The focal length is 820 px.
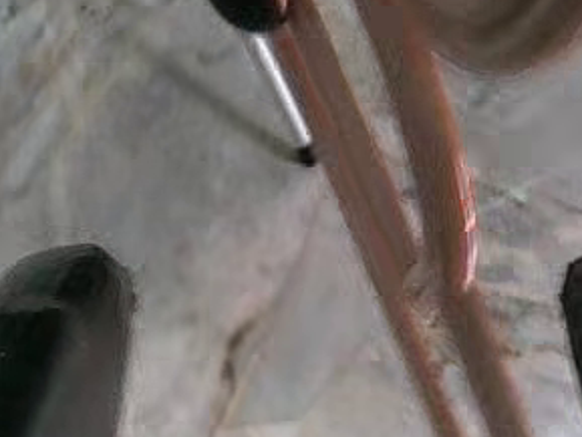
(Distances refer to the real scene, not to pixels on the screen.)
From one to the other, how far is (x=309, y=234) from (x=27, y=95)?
379 millimetres

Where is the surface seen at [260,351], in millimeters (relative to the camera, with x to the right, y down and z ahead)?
(-35, 155, 955)

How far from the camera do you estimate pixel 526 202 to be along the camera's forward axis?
48.39 inches

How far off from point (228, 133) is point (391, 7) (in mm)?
1015

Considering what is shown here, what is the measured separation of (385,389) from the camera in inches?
39.09

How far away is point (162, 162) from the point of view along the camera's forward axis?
103.2cm

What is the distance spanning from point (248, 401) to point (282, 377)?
0.170 ft

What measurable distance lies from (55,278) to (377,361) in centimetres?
94.9

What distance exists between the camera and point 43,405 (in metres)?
0.07

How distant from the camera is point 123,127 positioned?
40.80 inches

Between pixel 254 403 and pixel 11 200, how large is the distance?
35.3 cm

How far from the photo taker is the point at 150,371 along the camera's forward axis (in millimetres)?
899

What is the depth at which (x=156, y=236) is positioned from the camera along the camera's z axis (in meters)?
0.98

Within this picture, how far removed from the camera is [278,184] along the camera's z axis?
3.552 feet

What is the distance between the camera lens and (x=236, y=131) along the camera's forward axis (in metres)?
1.10

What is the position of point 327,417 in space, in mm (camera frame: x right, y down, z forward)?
(42, 232, 947)

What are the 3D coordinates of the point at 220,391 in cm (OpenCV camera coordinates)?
(-7.8, 19.4, 91.6)
